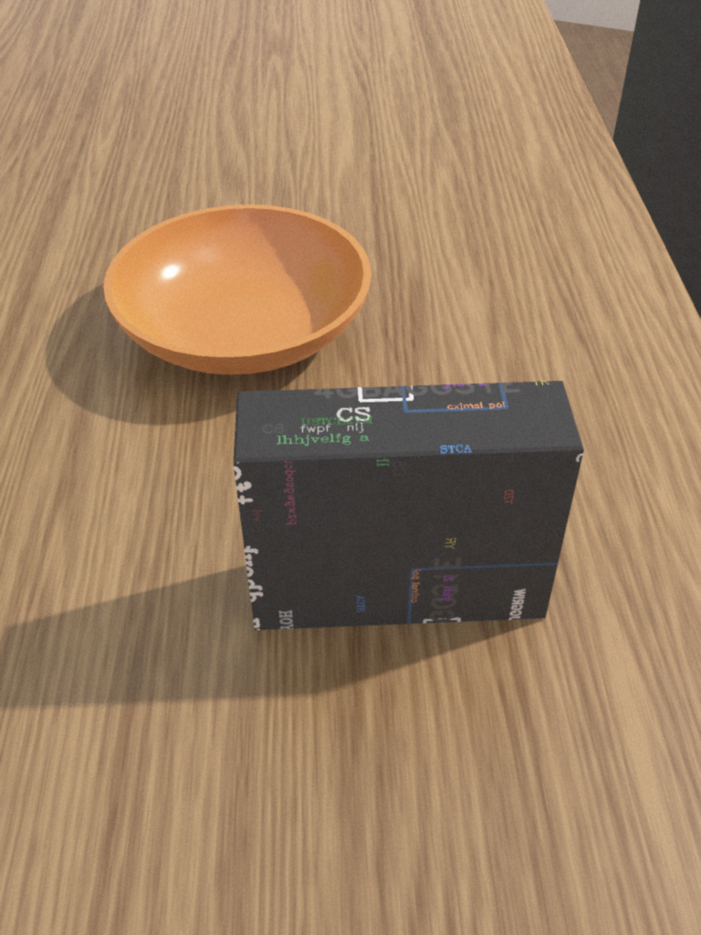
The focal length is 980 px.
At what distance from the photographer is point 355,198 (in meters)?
0.483

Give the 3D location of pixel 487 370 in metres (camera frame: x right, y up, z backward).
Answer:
(0.055, 0.039, -0.389)

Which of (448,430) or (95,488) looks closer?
(448,430)

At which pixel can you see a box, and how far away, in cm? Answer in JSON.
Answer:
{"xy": [403, 501], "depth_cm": 26.2}

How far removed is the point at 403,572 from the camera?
28.3 centimetres

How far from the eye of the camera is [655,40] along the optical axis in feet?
4.681

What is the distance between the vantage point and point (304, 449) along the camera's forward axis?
250 mm

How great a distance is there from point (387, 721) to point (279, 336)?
0.178 metres

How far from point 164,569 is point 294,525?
0.071 m

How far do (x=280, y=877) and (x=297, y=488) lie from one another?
0.324 ft

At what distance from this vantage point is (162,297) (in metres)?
0.412

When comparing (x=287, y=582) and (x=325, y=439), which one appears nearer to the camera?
(x=325, y=439)

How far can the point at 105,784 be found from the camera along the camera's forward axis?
0.265 meters

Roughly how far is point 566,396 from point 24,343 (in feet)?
0.786

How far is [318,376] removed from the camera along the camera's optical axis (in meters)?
0.386

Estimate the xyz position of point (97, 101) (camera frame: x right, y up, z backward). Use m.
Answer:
(-0.146, 0.210, -0.561)

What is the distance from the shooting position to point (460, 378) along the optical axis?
38.5 cm
